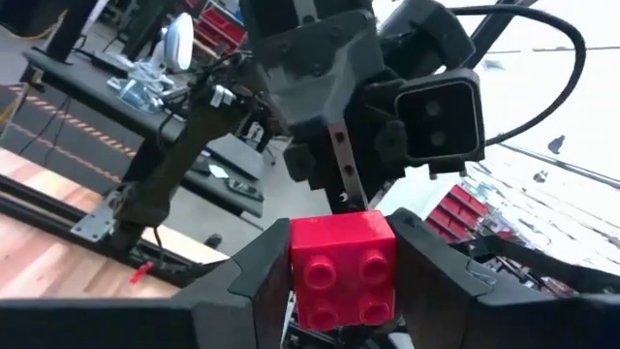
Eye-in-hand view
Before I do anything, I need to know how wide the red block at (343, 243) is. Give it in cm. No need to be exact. My estimate is 3 centimetres.
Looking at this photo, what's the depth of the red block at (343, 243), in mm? I'd estimate 94 millimetres.
